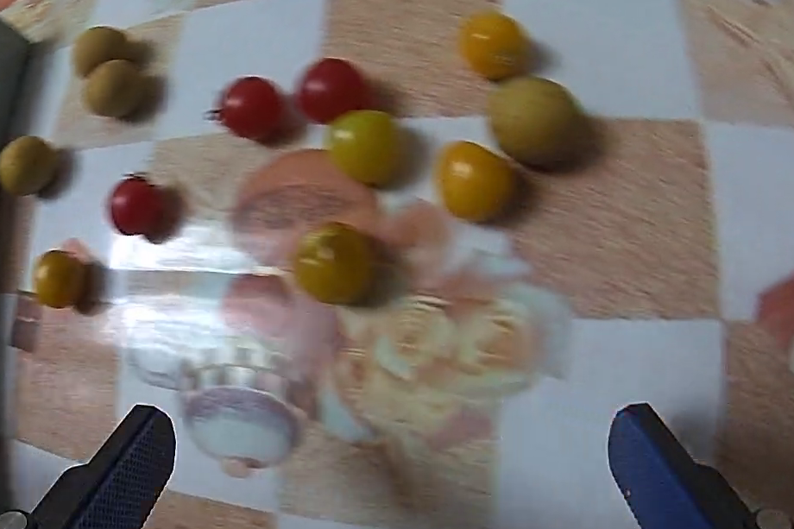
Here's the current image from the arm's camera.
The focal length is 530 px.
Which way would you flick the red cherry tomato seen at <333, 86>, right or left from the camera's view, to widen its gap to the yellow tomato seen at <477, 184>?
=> left
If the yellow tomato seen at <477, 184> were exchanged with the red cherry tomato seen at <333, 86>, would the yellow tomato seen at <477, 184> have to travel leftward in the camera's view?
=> yes
